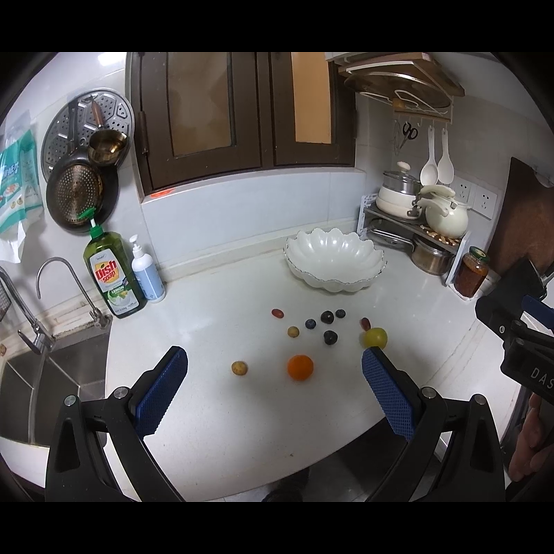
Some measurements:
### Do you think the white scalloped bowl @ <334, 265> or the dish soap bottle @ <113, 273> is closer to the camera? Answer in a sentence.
Depth-wise, of the white scalloped bowl @ <334, 265> and the dish soap bottle @ <113, 273>, the nearer is the dish soap bottle.

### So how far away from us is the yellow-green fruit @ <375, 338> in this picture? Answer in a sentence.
In camera coordinates, the yellow-green fruit @ <375, 338> has a depth of 0.357 m.

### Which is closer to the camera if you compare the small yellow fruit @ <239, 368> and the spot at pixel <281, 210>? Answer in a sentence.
Of the small yellow fruit @ <239, 368> and the spot at pixel <281, 210>, the one in front from the camera's view is the small yellow fruit @ <239, 368>.

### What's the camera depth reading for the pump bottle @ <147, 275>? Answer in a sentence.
From the viewpoint of this photo, the pump bottle @ <147, 275> is 0.455 m away.

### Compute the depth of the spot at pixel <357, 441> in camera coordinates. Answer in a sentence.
In camera coordinates, the spot at pixel <357, 441> has a depth of 0.250 m.

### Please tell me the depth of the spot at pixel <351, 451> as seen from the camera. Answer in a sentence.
The spot at pixel <351, 451> appears at a camera distance of 0.240 m.

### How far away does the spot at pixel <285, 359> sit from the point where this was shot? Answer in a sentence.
As far as I can tell, the spot at pixel <285, 359> is 0.380 m from the camera.

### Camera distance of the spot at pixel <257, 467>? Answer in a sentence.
From the viewpoint of this photo, the spot at pixel <257, 467> is 0.224 m away.

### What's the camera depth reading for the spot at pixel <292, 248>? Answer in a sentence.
The spot at pixel <292, 248> is at a depth of 0.597 m.

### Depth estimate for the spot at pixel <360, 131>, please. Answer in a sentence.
The camera is separated from the spot at pixel <360, 131> by 0.607 m.

